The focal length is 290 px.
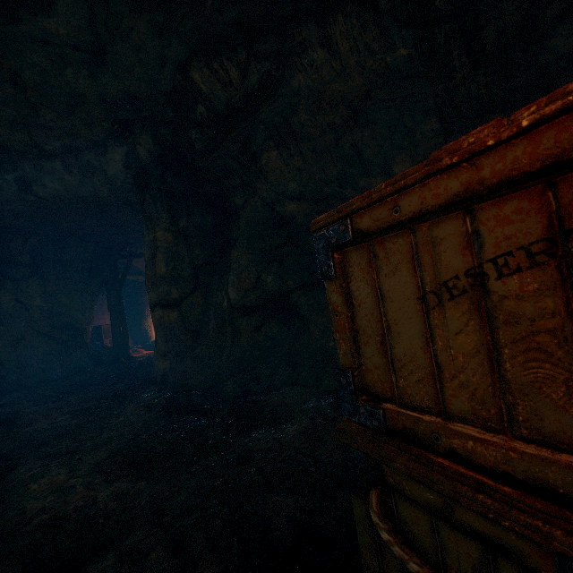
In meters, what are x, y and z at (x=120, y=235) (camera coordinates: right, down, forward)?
(-5.71, -1.74, 9.84)

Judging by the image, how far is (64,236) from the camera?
9289mm

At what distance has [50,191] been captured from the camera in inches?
257

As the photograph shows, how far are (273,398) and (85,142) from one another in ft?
20.3

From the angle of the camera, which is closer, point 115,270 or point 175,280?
point 175,280

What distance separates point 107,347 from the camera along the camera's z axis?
37.0 feet

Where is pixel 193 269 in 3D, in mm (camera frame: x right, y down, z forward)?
(-1913, -360, 5914)

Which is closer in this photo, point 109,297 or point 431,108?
point 431,108

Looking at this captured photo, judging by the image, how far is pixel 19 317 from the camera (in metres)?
8.35

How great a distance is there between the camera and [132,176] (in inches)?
245

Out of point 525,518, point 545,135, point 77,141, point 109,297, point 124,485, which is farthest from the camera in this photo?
point 109,297

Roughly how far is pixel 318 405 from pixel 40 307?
9747 millimetres

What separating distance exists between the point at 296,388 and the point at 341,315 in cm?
358

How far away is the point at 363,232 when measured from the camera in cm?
100

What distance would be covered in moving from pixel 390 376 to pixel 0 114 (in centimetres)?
721

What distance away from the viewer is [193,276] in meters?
5.88

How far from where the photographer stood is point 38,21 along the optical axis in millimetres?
3459

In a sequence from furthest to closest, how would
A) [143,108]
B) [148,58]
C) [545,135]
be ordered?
1. [143,108]
2. [148,58]
3. [545,135]

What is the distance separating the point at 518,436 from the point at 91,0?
5.30m

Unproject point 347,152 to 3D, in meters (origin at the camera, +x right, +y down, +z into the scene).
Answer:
(1.08, -2.35, 5.02)

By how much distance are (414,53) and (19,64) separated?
17.6 feet

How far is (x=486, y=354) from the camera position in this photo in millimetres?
729

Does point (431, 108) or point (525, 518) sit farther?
point (431, 108)
